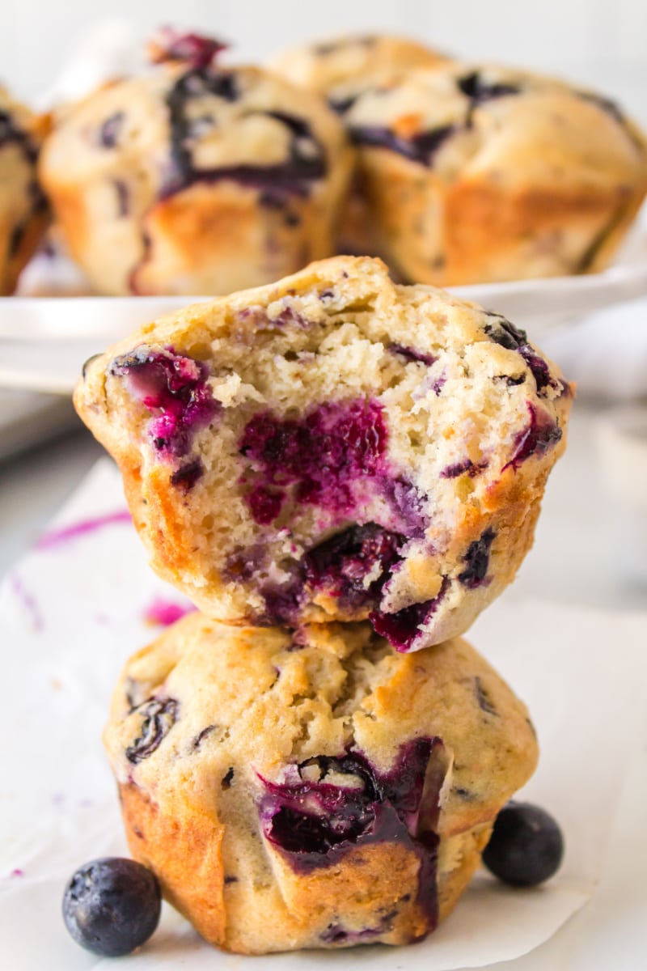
Prompt: Test: the cracked muffin top near (195, 175) width greater than 17 cm? True or false?
Response: False

Prompt: How far should the jaws open to grab the blueberry muffin near (331, 451)? Tell me briefly.
Response: Probably around 7.0 cm.

Prompt: Judging from the image, how far is the cracked muffin top near (195, 175) from the blueberry muffin near (331, 451)? Tell me briefly.
Response: Around 12.7 cm.

